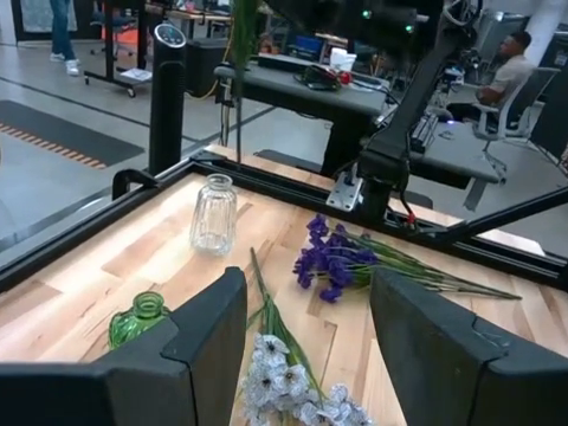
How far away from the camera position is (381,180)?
0.683 m

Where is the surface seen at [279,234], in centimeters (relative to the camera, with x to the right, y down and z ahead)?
(-0.7, 3.7, 64.3)

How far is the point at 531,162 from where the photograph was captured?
4422mm

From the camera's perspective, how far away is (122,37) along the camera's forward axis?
464.1 centimetres

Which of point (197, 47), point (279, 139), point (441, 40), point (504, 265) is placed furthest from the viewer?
point (197, 47)

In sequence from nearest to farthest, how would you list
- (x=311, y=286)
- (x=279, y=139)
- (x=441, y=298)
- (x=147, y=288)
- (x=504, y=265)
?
(x=441, y=298) < (x=147, y=288) < (x=311, y=286) < (x=504, y=265) < (x=279, y=139)

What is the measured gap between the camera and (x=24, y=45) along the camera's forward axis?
16.605 feet

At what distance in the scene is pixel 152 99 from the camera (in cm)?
153.8

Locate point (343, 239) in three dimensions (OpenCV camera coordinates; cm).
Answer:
(9.5, 4.3, 61.2)

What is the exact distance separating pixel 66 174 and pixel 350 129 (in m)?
2.127

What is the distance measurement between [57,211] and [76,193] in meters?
0.218

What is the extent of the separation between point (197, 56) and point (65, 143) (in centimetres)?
217.8

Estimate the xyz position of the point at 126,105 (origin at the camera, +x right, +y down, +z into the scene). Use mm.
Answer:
(-1580, -1069, 3788)

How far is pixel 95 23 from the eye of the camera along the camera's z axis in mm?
4864

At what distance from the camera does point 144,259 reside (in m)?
0.518

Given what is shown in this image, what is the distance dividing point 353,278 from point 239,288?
18.12 inches

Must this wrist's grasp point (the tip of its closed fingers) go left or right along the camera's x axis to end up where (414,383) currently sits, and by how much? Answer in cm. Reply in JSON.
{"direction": "right", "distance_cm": 2.0}

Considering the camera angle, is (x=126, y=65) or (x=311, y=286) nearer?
(x=311, y=286)

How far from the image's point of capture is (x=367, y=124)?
983mm

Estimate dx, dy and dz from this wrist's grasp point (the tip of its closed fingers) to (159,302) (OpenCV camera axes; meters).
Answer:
(-0.124, 0.063, 0.242)

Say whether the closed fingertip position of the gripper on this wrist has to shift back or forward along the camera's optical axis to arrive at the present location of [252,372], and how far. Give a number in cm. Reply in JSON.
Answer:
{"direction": "forward", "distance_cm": 24.4}

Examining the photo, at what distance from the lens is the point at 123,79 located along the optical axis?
4.119 meters

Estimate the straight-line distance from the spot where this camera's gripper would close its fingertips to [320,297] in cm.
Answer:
42.6

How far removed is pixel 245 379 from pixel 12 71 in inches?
194.64

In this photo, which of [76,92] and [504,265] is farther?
[76,92]

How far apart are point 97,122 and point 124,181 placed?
303.4cm

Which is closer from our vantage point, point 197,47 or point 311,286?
point 311,286
